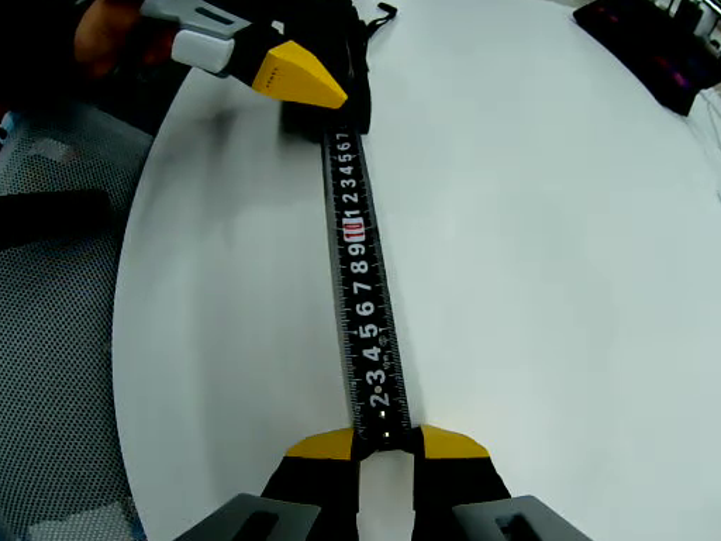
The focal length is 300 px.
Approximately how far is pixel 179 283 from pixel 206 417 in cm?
8.4

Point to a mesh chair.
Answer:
(33,344)

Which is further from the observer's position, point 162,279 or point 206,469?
point 162,279

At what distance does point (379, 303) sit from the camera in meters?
0.123

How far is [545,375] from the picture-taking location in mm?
119

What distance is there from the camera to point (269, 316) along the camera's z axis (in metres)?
0.150

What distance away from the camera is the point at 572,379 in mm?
115

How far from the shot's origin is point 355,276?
12.9 cm

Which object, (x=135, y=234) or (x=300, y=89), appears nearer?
(x=300, y=89)

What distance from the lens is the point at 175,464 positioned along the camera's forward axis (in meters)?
0.127

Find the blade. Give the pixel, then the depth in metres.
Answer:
(361, 300), 0.125 metres

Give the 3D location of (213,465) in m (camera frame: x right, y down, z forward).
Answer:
(-0.085, 0.106, 0.125)

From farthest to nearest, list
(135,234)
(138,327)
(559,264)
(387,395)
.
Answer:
(135,234) → (138,327) → (559,264) → (387,395)

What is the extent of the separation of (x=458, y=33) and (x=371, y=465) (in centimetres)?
36.4

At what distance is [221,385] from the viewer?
141mm

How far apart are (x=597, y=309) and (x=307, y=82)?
7.79 inches

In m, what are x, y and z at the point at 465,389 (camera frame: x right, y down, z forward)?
(0.048, 0.055, 0.124)

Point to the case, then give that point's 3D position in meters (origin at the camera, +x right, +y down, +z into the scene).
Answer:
(321, 54), at (-0.025, -0.122, 0.136)

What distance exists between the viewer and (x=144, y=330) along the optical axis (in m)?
0.160

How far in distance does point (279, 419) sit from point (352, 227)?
100mm
